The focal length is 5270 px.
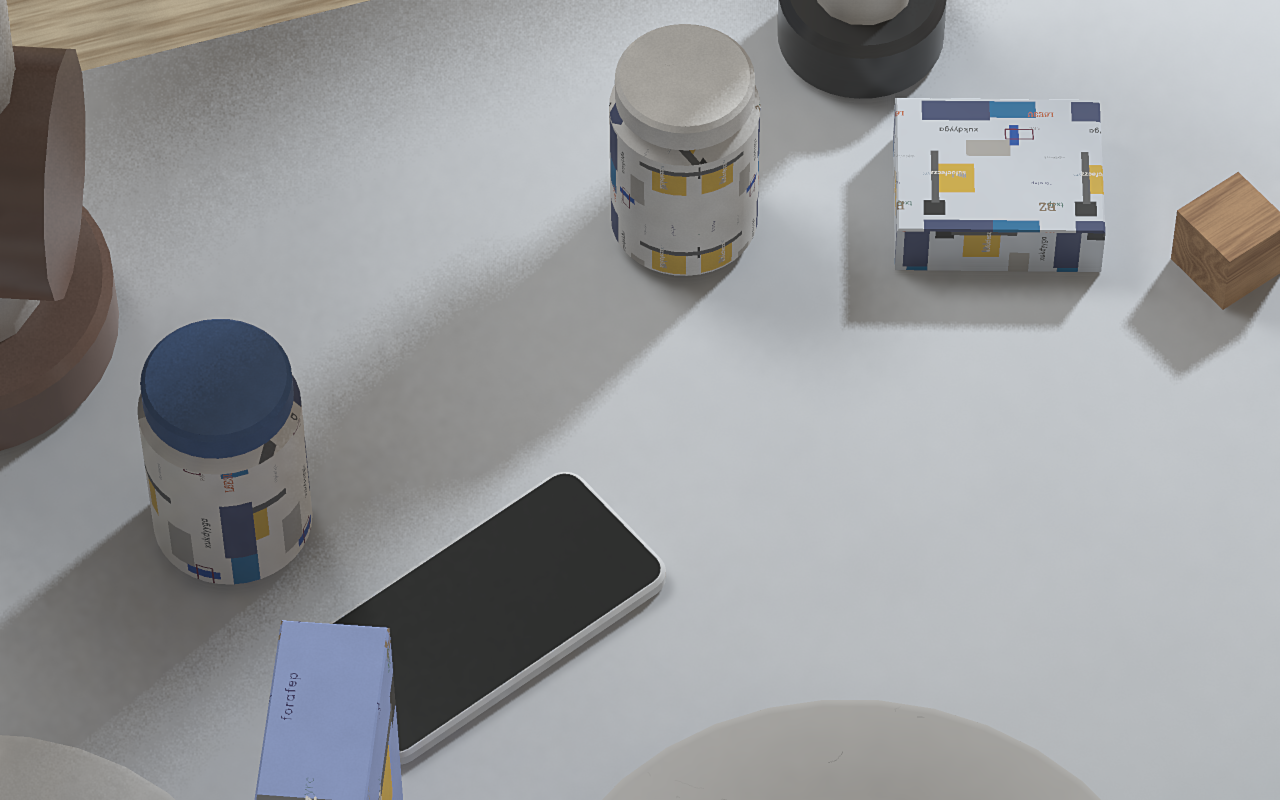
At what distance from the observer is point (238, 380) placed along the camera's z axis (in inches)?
80.29

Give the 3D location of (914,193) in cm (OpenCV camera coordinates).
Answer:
(11.4, -8.6, 218.5)

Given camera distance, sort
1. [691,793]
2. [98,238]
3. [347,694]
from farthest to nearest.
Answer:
1. [98,238]
2. [691,793]
3. [347,694]

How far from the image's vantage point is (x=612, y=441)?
2.15 meters

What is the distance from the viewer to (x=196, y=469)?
2039 mm

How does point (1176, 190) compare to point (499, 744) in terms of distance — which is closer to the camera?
point (499, 744)

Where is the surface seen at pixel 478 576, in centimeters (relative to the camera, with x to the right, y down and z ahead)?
(-6.4, 7.0, 210.1)

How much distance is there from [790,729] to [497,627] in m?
0.13

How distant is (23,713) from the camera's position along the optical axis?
207.4 cm

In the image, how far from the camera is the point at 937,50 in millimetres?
2251

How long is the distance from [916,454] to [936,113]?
0.16m

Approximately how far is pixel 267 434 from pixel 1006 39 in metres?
0.42

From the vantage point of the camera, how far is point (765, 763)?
2.04m

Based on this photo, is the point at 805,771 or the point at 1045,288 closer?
the point at 805,771

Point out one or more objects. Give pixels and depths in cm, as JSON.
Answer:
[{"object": "box", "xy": [998, 185], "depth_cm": 218.7}]

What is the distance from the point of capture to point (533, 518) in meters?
2.12

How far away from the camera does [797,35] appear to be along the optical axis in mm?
2232

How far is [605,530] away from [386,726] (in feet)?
0.73
